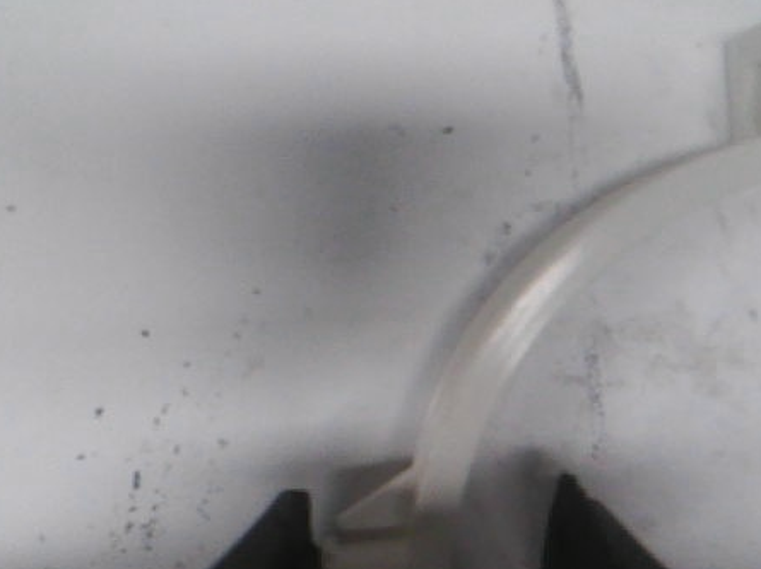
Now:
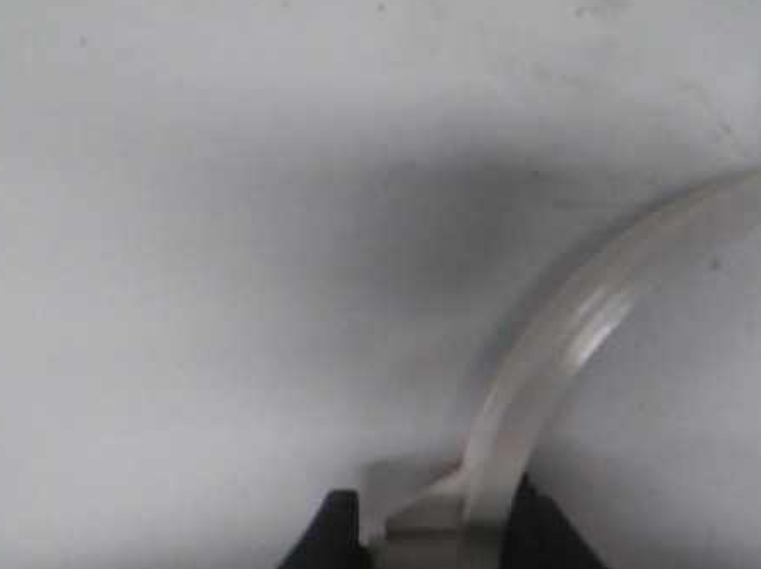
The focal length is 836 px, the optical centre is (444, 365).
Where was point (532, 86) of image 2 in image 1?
out of view
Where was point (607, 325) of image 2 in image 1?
moved
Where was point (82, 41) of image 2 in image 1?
out of view
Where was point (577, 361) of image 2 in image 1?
moved
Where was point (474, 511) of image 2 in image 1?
moved
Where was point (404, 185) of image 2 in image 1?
out of view
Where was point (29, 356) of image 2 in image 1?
out of view
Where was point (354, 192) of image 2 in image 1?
out of view
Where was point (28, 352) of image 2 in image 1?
out of view
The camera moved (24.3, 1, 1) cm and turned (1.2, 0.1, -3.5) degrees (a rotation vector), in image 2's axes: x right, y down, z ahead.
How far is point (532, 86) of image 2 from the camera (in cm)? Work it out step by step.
In image 1: out of view, so can't triangulate
Depth by eye ≈ 13.1 cm
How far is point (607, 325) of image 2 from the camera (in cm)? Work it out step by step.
In image 1: it moved, so can't triangulate
Depth by eye ≈ 12.7 cm
